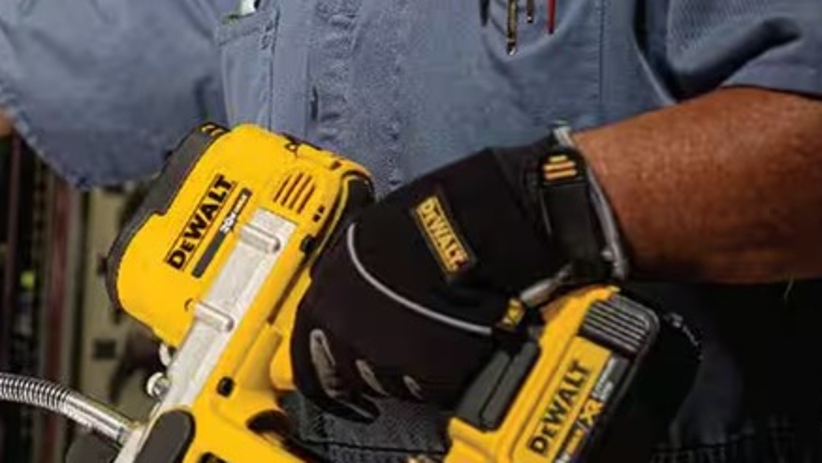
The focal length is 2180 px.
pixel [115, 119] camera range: 1572 mm
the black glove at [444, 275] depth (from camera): 1103 mm
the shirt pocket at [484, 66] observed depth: 1238 mm
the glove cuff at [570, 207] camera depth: 1097 mm
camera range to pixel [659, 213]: 1102 mm
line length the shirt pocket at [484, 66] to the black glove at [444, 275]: 185 mm
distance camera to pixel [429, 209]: 1112 mm
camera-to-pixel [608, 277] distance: 1102 mm
